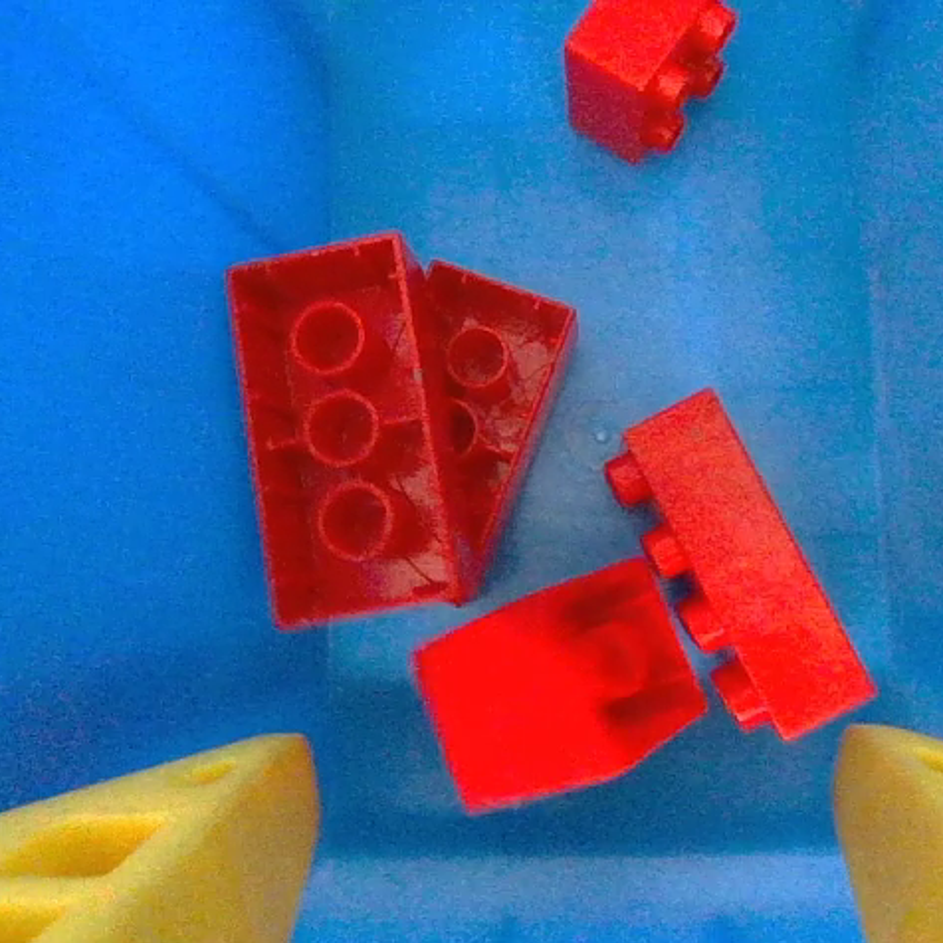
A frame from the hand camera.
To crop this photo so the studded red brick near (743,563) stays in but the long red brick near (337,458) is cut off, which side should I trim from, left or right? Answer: left
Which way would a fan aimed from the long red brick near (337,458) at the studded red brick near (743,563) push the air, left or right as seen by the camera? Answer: right
